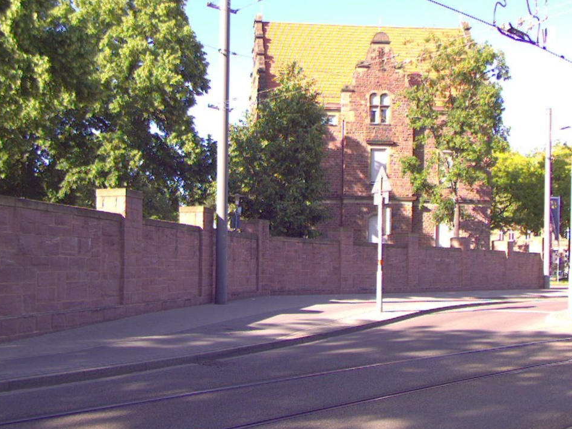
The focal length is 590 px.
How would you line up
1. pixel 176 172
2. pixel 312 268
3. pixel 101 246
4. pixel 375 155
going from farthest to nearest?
pixel 375 155 > pixel 176 172 > pixel 312 268 > pixel 101 246

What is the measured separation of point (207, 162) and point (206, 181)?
1.19m

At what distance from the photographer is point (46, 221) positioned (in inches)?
406

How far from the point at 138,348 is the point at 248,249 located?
39.0 ft

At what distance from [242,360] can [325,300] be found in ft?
33.0

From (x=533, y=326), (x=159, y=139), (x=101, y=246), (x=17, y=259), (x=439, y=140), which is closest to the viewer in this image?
(x=17, y=259)

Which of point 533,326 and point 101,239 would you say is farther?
point 533,326

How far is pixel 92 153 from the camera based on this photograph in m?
32.4

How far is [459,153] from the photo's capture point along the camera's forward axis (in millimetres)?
39435

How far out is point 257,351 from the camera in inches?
378

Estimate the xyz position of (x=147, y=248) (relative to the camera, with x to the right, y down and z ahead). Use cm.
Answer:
(-330, 76, 1382)

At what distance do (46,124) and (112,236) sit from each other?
836 inches

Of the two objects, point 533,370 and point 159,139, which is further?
point 159,139

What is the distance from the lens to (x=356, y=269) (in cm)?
2560

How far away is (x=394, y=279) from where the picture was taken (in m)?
27.5

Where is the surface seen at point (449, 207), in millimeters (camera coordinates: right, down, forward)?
(10823, -347, 41146)

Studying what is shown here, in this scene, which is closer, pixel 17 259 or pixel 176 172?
pixel 17 259

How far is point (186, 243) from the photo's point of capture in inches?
624

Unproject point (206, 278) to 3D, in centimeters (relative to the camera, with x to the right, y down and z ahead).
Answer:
(-230, 177, 1686)

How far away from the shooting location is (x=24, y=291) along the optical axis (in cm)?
968

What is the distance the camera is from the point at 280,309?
15.0 metres

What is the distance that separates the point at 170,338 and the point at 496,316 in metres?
9.88

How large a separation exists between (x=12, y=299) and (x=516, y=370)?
7.83m
